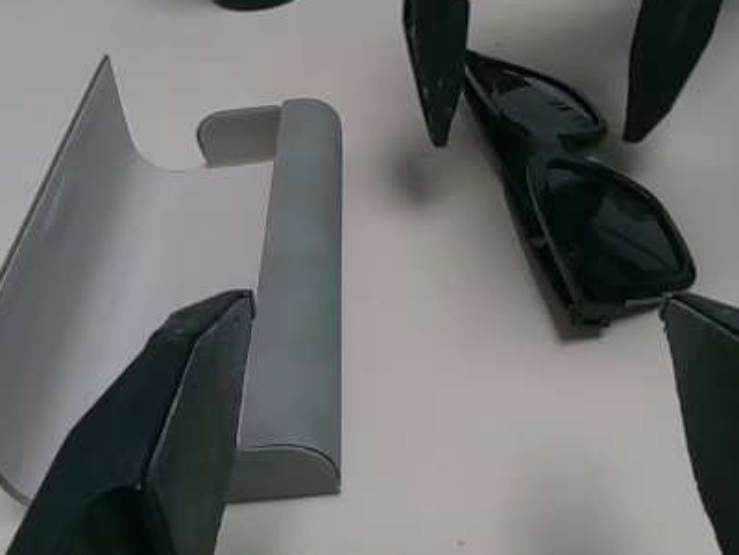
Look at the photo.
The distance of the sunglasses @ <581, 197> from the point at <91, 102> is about 170 millimetres.
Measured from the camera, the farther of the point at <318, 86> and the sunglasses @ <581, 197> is the point at <318, 86>.
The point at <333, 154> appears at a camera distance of 256 millimetres.
